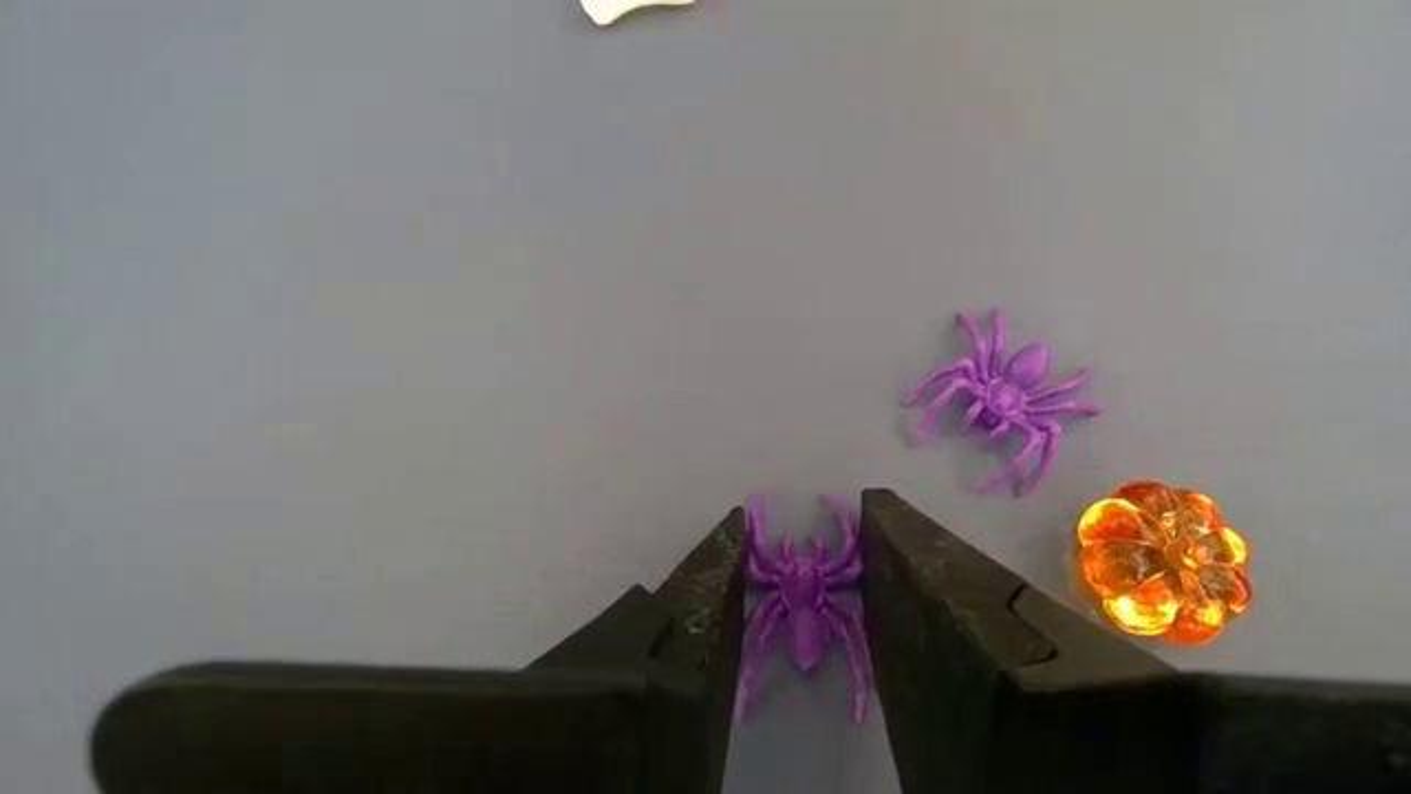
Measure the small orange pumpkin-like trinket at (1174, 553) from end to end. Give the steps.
Actual size: about 2.2 cm
Endpoints: (1105, 610), (1220, 516)
Apparent size = sqrt((1220 - 1105)^2 + (610 - 516)^2) = 149 px
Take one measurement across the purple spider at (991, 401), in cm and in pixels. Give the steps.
Actual size: about 2.2 cm
Endpoints: (940, 368), (1056, 445)
Apparent size = sqrt((1056 - 940)^2 + (445 - 368)^2) = 139 px
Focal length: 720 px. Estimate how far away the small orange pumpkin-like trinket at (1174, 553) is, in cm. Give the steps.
Depth = focal length * actual size / apparent size = 720 * 2.2 / 149 = 10.6 cm
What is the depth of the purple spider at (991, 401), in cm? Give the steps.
Depth = focal length * actual size / apparent size = 720 * 2.2 / 139 = 11.4 cm
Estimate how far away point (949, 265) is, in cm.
12.9
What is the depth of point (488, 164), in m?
0.13
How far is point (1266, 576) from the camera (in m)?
0.11
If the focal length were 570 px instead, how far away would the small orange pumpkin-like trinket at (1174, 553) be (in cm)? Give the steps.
Depth = focal length * actual size / apparent size = 570 * 2.2 / 149 = 8.4 cm
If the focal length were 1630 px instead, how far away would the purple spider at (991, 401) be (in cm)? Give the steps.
Depth = focal length * actual size / apparent size = 1630 * 2.2 / 139 = 25.8 cm
